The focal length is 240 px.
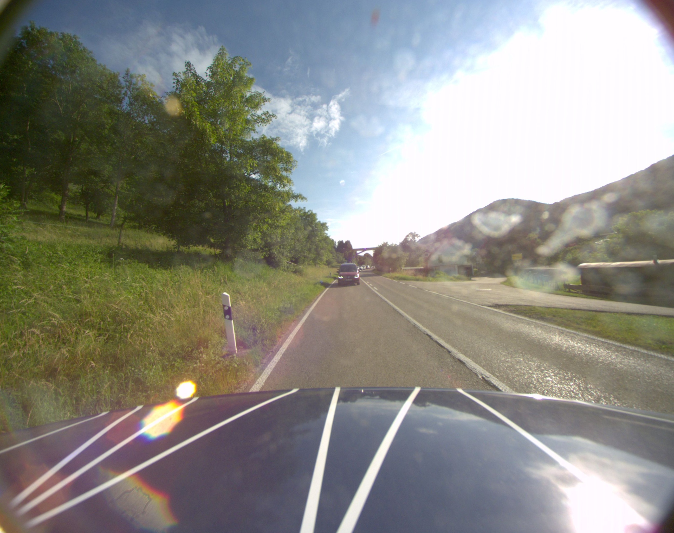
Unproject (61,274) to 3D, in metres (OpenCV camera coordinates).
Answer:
(-6.84, 0.13, 5.86)

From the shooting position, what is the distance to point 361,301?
36.0ft

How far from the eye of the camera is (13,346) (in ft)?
11.2

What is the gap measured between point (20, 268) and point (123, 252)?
12.0 feet

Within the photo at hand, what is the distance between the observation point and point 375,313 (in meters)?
8.18

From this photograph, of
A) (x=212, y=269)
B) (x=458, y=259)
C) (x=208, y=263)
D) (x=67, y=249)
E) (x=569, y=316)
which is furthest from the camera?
(x=458, y=259)

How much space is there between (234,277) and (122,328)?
24.4 feet

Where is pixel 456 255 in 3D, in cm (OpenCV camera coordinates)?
(2694, -310, 5400)

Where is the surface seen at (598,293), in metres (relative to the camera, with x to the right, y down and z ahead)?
(15.38, 1.44, 14.00)

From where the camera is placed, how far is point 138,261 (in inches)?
357

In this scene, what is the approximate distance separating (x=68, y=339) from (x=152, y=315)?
183cm

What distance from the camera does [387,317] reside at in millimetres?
7518

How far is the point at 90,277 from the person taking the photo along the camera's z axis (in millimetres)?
6521

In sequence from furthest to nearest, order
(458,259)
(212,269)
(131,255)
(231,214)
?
1. (458,259)
2. (231,214)
3. (212,269)
4. (131,255)

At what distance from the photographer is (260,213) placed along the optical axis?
13.0 meters

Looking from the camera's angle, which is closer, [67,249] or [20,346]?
[20,346]

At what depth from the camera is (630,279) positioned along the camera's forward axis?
12.7m

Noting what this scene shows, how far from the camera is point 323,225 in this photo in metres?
47.2

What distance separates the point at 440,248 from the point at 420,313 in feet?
172

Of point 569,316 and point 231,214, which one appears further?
point 231,214

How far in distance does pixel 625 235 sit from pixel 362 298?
126ft

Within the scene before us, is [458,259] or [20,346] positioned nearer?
[20,346]

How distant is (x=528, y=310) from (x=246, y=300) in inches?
412
